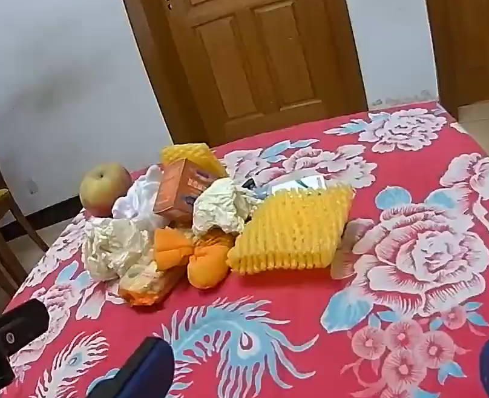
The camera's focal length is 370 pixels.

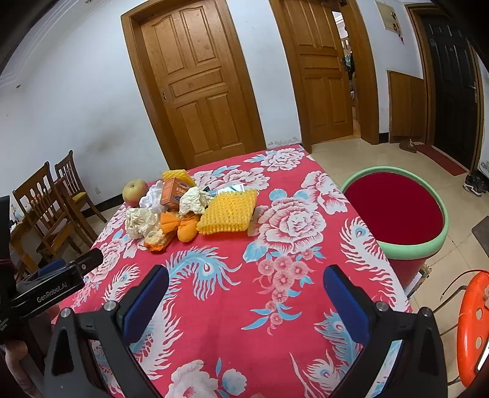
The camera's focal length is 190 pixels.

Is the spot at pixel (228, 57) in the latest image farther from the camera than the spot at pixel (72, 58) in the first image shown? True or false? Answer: False
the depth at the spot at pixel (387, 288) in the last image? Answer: 0.14m
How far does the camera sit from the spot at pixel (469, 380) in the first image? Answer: 0.14m
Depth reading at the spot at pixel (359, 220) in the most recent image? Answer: 0.23m
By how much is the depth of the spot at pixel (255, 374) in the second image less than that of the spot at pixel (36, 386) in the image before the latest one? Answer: 0.13m
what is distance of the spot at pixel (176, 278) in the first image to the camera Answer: 0.29m
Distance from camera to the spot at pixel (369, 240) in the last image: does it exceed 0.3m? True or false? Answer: False
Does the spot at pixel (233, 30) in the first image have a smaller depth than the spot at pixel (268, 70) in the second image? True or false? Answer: False
